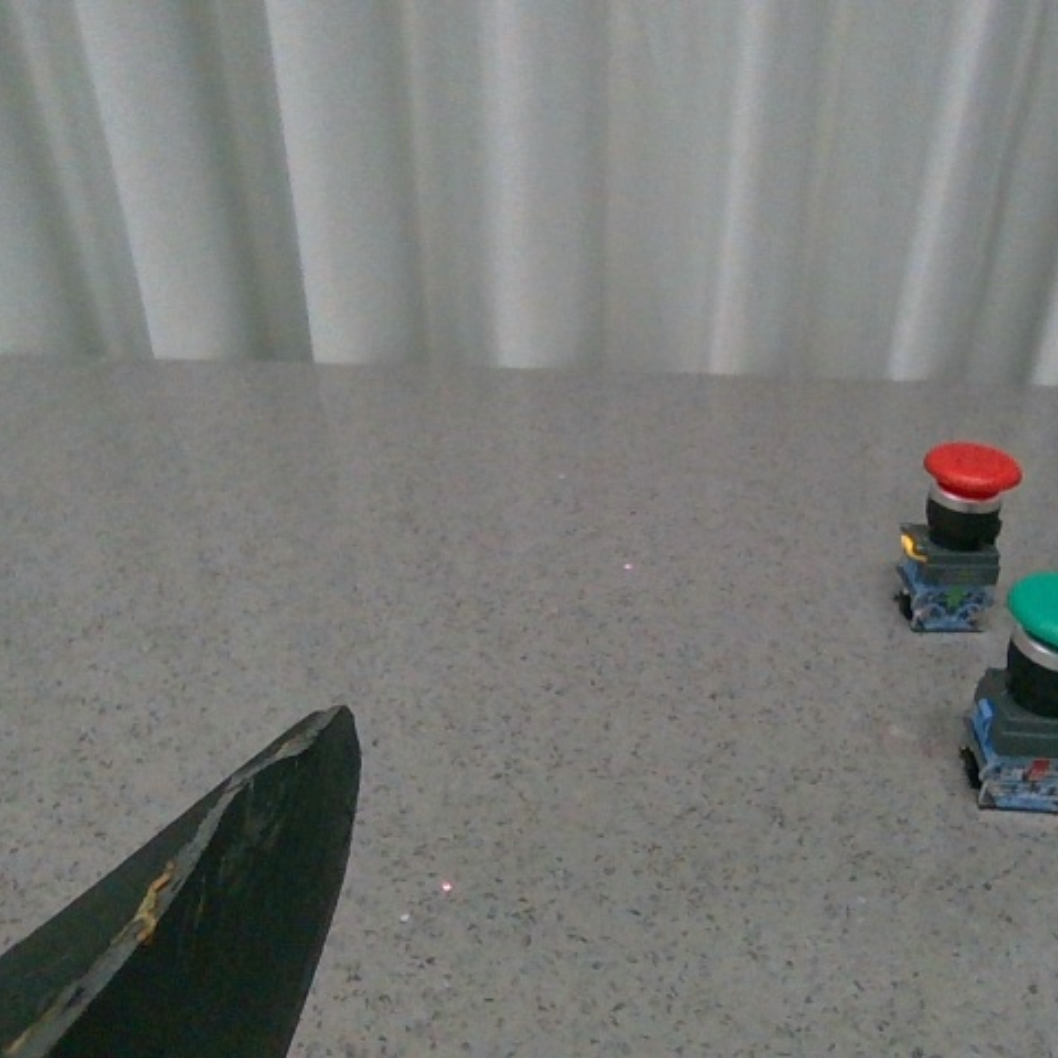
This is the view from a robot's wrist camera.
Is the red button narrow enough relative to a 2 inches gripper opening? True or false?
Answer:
True.
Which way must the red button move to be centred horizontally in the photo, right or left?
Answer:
Left.
